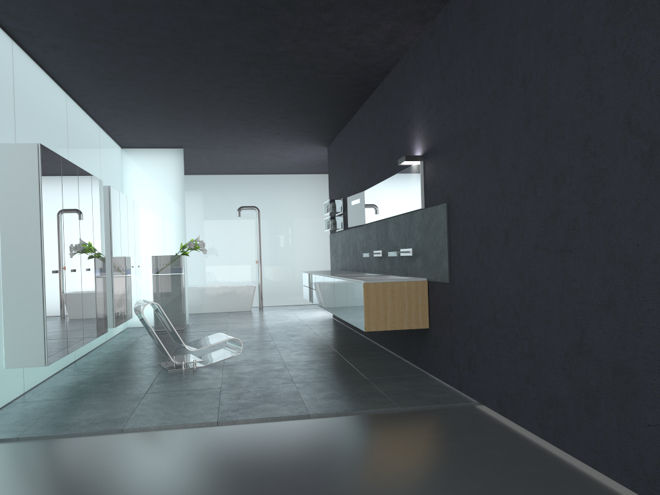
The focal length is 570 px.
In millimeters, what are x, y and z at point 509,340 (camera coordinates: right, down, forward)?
(1420, 638, 4520)

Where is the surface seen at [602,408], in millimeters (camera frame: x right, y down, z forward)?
(1617, 881, 3394)

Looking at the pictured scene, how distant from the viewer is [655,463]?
2.97 metres

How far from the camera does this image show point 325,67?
24.0 ft

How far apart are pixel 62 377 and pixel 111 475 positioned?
370 cm

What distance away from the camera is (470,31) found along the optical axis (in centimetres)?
506

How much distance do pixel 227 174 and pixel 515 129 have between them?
41.5ft

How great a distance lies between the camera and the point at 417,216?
260 inches

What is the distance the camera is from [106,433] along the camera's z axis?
4635 millimetres

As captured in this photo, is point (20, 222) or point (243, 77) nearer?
point (20, 222)

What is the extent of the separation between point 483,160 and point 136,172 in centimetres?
899

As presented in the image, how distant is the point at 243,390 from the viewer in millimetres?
5906

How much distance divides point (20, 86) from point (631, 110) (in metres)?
6.06

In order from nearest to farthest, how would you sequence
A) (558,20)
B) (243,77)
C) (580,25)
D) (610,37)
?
(610,37) → (580,25) → (558,20) → (243,77)

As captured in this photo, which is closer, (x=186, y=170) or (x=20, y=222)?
(x=20, y=222)

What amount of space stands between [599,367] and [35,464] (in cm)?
377

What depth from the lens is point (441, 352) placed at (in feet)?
19.8

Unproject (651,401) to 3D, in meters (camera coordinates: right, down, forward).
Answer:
(1.68, 0.74, 2.99)

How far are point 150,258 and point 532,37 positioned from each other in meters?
9.71

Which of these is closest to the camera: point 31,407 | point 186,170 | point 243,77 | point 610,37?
point 610,37

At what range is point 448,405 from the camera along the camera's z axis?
5140 mm

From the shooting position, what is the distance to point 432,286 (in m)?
6.23
